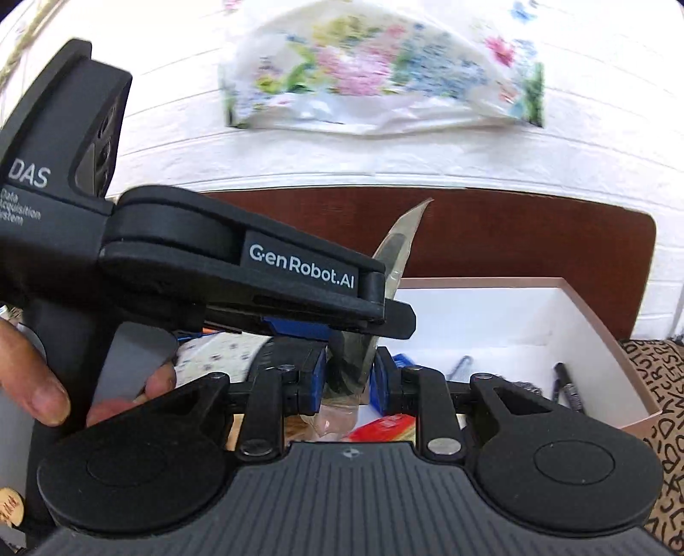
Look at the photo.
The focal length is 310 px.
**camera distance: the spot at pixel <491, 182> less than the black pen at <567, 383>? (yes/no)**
No.

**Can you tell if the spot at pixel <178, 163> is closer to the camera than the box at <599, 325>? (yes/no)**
No.

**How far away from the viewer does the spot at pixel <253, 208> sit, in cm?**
46 centimeters.

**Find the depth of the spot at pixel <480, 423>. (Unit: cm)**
7 centimeters.

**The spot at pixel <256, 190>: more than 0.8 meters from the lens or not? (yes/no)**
No.

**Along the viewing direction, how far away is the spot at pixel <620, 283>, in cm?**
39 centimeters.

